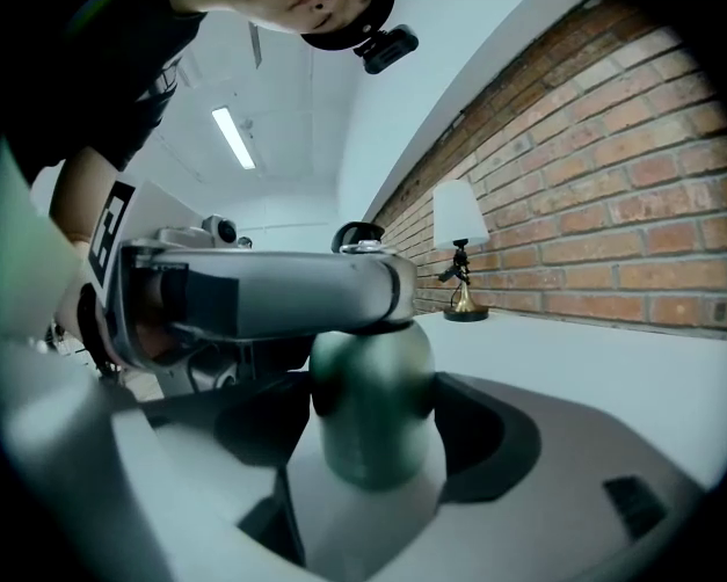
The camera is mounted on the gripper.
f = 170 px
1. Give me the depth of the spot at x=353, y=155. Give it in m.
Around 1.627 metres.
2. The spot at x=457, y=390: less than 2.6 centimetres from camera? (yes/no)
No
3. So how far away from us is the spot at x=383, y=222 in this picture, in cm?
The spot at x=383, y=222 sits about 142.1 centimetres away.
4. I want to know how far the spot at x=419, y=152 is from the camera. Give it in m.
Its depth is about 0.647 metres.
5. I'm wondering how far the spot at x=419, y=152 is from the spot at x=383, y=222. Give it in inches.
Straight line: 30.7 inches.
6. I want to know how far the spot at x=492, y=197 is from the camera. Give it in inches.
16.8 inches from the camera.
